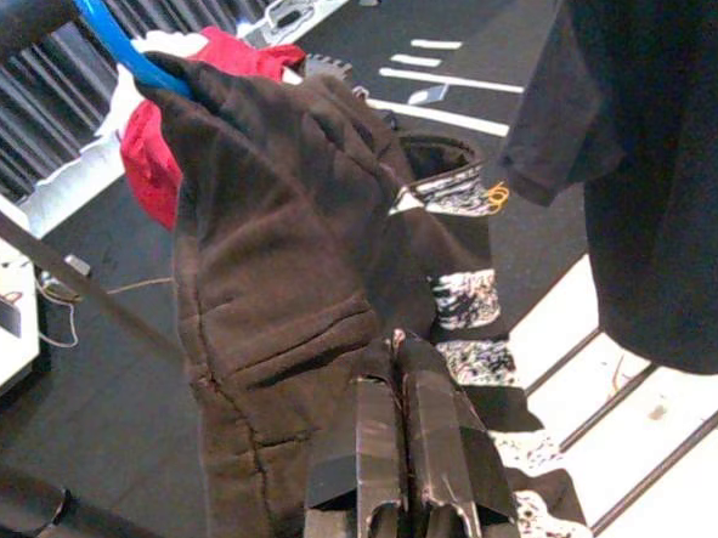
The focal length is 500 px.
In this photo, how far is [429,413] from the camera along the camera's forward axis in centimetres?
7.8

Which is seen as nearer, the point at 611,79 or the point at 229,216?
the point at 229,216

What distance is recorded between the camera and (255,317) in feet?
0.41

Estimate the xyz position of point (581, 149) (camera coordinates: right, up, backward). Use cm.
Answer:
(20.9, 11.2, -46.5)

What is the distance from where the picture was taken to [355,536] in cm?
6.3

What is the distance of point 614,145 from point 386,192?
1.249ft

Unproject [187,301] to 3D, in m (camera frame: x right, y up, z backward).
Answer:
(-0.046, -0.009, -0.131)

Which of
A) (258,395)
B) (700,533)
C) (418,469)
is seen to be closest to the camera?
(418,469)

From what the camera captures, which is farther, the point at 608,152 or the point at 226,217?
the point at 608,152

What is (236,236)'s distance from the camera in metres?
0.13

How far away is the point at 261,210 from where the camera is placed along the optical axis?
0.439ft

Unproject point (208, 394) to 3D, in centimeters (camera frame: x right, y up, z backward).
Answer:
(-3.7, -3.0, -11.9)

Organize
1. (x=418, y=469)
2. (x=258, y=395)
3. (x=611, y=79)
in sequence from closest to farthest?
(x=418, y=469) < (x=258, y=395) < (x=611, y=79)

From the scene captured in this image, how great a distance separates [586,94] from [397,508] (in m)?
0.46

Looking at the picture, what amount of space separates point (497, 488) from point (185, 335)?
88 millimetres

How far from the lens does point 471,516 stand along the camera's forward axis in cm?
6.3

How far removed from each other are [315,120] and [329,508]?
0.386ft

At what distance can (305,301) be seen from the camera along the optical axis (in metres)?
0.13

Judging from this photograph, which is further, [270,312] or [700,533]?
[700,533]

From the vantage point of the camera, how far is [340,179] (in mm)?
158

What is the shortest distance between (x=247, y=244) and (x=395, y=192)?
75 millimetres

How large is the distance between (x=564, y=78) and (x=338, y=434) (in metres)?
0.45

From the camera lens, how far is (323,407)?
0.393ft
